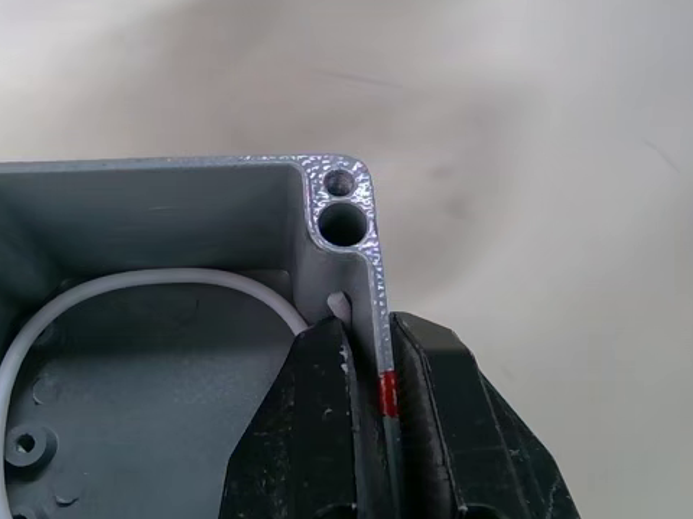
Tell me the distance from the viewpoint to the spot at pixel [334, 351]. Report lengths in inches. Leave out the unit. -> 3.1
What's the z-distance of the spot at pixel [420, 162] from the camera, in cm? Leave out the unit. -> 15.7
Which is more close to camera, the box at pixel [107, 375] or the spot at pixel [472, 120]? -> box at pixel [107, 375]
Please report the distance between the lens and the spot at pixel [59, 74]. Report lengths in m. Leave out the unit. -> 0.152
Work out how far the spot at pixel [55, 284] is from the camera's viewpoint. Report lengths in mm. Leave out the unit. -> 106
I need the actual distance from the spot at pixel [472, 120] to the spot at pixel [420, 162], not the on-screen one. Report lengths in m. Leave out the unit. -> 0.022
